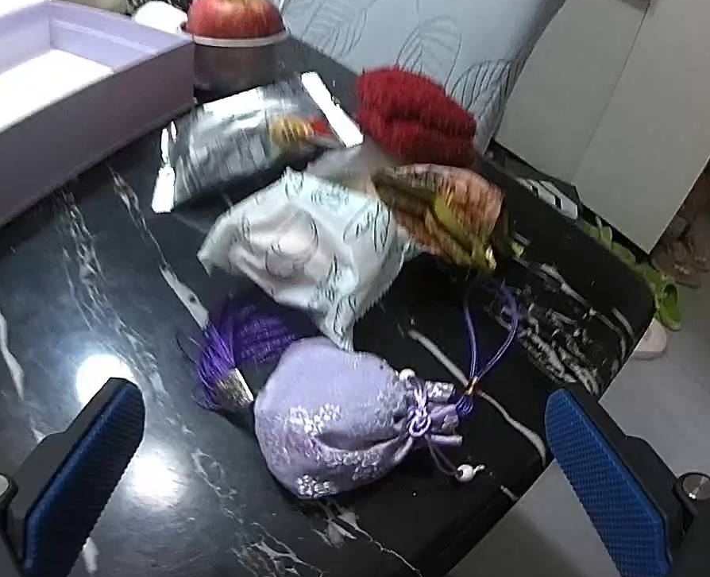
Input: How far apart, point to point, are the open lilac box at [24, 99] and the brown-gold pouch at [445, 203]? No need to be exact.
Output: I get 35 cm.
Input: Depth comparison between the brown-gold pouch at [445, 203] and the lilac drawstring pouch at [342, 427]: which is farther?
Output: The more distant is the brown-gold pouch.
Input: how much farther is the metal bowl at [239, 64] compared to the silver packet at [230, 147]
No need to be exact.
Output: 7 cm more distance.
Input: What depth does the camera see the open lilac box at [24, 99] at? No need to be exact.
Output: Maybe 32 cm.
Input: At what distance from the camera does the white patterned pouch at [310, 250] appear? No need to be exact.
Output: It's about 21 cm away.
